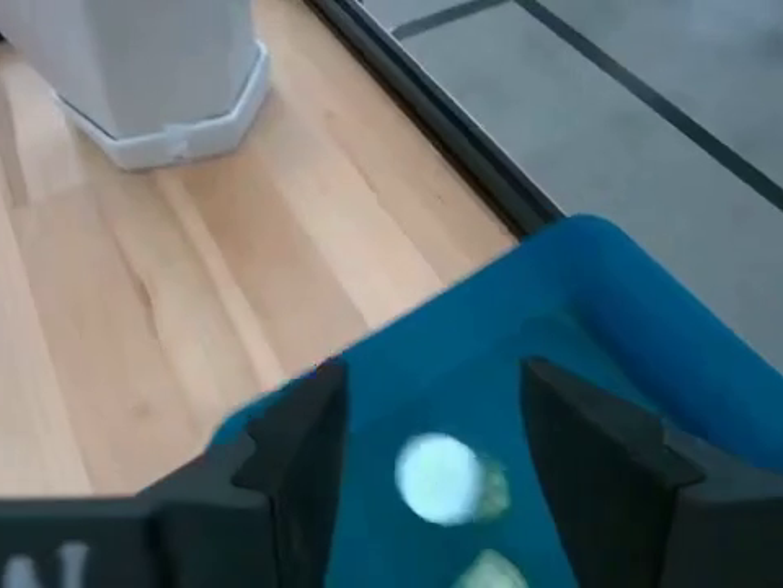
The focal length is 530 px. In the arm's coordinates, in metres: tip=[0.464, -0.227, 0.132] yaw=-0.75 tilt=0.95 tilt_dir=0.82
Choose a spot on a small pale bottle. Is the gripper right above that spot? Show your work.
Small pale bottle: at (444, 479)
Going straight down, the gripper lands at: (418, 516)
Error right in the picture ≈ 0.012 m
Error up in the picture ≈ 0.015 m
Picture right, in the arm's axes = (cos(yaw), sin(yaw)) = (cos(-0.75), sin(-0.75)) = (0.732, -0.682)
Picture up, in the arm's axes = (-sin(yaw), cos(yaw)) = (0.682, 0.732)
Move = error right · picture right + error up · picture up = 0.012 · (0.732, -0.682) + 0.015 · (0.682, 0.732) = (0.019, 0.003) m
New position = tip + move = (0.464, -0.227) + (0.019, 0.003) = (0.483, -0.224) m
Distance to move = √(0.019² + 0.003²) = 0.019 m
Lined up (within 0.02 m)? 0.019 < 0.02, so yes
